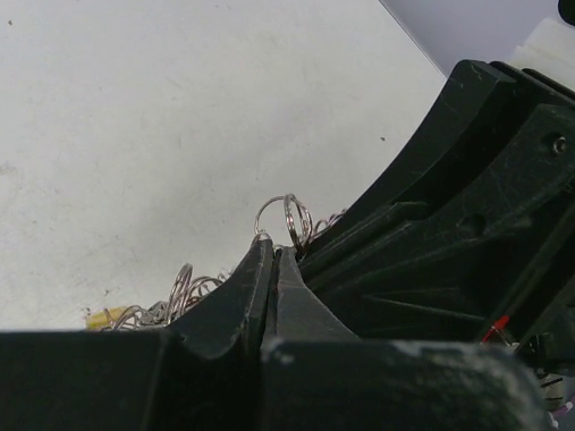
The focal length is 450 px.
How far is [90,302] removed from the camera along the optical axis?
1.448 feet

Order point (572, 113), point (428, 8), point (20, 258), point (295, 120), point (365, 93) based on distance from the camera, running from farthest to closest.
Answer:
1. point (428, 8)
2. point (365, 93)
3. point (295, 120)
4. point (20, 258)
5. point (572, 113)

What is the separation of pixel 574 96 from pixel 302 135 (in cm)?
45.8

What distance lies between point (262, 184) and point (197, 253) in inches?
4.68

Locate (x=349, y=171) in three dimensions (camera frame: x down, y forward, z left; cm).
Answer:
(-5.9, 59.9, -8.4)

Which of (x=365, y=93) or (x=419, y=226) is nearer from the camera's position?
(x=419, y=226)

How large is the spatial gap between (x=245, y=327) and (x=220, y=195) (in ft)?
1.49

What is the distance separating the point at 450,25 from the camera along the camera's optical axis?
737 mm

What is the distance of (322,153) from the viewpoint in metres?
0.59

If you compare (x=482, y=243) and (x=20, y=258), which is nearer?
(x=482, y=243)

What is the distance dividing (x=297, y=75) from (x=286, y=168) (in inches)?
5.97

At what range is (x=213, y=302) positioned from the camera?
9.4 centimetres

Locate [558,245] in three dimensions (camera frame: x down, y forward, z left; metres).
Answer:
(0.010, 0.150, -0.092)

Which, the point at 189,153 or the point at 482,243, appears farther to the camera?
the point at 189,153

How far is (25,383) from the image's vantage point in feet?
0.10

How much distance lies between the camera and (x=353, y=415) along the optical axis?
3.0cm

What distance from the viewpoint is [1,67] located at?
49.1 cm

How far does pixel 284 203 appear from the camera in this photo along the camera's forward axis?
0.53m

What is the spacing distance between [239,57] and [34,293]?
38.5 centimetres

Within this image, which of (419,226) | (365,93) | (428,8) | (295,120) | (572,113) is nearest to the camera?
(572,113)

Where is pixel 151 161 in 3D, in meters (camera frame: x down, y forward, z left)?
(-0.062, 0.512, 0.157)

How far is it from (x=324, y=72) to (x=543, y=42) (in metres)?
0.51

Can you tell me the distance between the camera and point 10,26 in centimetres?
51.1
